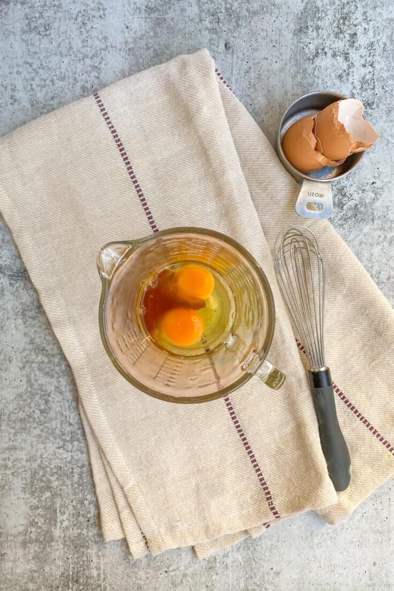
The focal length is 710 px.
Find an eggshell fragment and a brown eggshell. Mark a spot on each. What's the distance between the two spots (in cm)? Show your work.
Eggshell fragment: pixel (343, 129), depth ≈ 56.0 cm
Brown eggshell: pixel (332, 134), depth ≈ 56.3 cm
Gap in the image plane ≈ 0.9 cm
Depth gap = 56.3 − 56.0 = 0.3 cm
Straight-line distance = √(gap in the image plane² + depth gap²) = √(0.9² + 0.3²) = 0.9 cm
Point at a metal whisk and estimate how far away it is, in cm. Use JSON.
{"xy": [311, 335], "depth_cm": 61.5}
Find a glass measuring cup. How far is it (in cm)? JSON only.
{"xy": [211, 357], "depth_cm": 54.8}
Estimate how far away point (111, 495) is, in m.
0.616
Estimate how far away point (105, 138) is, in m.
0.596
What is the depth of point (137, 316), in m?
0.553
